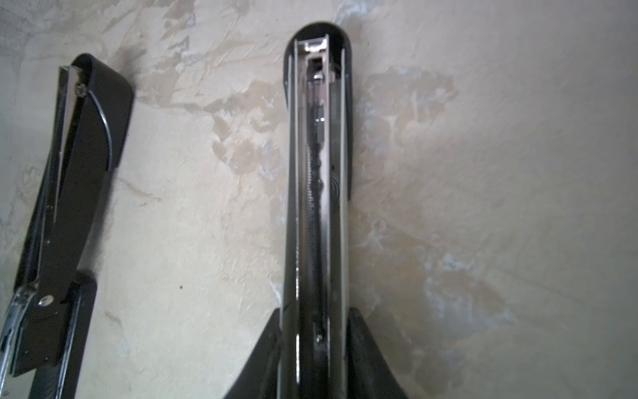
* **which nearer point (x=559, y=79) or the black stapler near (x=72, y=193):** point (x=559, y=79)
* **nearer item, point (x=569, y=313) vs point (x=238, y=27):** point (x=569, y=313)
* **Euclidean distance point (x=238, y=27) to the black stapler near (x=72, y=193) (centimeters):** 14
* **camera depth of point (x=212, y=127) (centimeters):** 14
